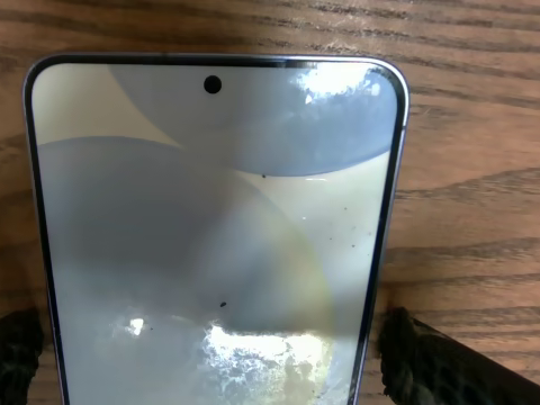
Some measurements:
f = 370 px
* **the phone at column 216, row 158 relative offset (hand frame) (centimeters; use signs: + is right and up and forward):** (0.1, 4.8, 0.0)
